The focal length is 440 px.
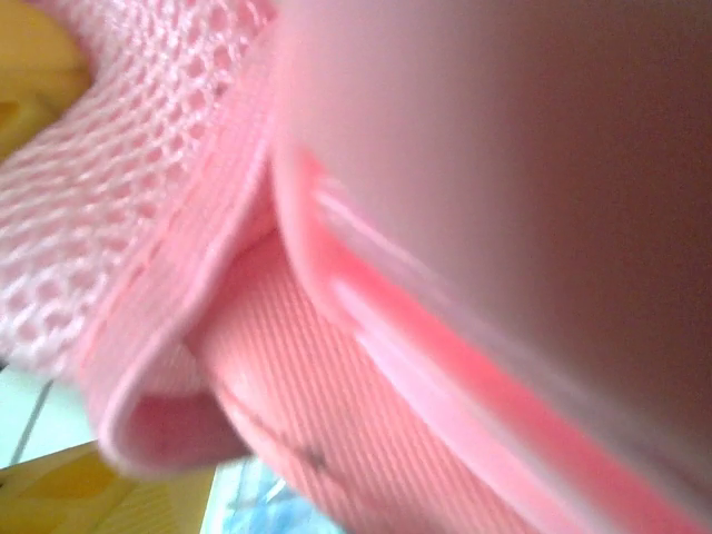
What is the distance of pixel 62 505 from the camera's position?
0.062m

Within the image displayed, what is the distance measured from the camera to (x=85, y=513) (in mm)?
60

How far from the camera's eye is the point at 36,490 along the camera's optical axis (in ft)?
0.208

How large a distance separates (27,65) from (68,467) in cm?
6.0

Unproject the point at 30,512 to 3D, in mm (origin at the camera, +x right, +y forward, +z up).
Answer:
(-44, 59, -33)

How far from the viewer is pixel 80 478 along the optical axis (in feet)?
0.235

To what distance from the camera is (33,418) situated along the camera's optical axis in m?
0.242

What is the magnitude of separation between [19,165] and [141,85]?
0.72 inches

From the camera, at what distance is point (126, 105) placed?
59 millimetres

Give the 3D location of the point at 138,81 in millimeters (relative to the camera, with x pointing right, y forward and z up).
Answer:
(-29, 59, 26)

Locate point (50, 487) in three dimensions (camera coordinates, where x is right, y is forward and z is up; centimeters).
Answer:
(-4.6, 6.6, -3.3)

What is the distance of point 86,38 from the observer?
0.198 ft

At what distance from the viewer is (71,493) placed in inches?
2.75

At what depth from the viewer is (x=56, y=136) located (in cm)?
5.7
